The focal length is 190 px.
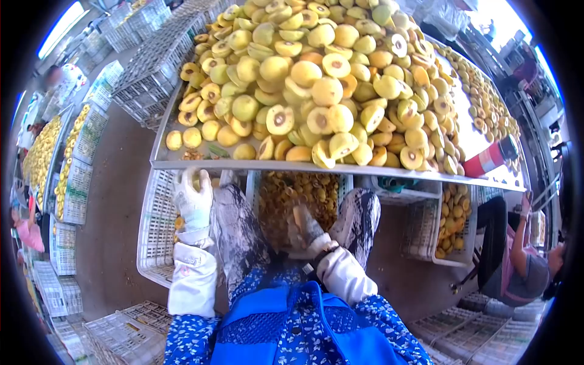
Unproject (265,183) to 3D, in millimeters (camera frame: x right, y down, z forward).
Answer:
(-98, -21, 734)

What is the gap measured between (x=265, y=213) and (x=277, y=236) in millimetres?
104

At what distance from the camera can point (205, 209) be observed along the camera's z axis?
34.2 cm

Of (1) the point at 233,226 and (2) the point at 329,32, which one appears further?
(1) the point at 233,226

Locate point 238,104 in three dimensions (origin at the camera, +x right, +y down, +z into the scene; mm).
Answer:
(-126, -207, 414)

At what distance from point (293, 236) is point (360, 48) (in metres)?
0.507

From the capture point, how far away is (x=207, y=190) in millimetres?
348

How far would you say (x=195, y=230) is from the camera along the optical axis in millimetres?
312

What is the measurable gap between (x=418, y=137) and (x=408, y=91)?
117 mm

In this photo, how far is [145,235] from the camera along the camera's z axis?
56.2cm

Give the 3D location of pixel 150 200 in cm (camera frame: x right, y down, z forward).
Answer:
(-56.7, 4.6, 60.5)

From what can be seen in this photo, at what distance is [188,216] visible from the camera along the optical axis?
1.064ft

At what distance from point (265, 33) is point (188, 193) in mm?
397

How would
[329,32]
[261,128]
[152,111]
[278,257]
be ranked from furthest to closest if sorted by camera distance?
[152,111] > [278,257] > [261,128] > [329,32]

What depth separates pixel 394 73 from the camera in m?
0.353

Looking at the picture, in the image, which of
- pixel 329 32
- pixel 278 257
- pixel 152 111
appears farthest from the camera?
pixel 152 111

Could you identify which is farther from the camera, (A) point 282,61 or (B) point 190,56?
(B) point 190,56

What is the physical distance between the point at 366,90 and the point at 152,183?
2.644ft

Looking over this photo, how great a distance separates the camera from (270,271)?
46.7 cm

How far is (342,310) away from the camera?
263mm

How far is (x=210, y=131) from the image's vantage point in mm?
477

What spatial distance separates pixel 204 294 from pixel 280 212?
460 millimetres

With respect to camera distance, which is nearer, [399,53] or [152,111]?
[399,53]
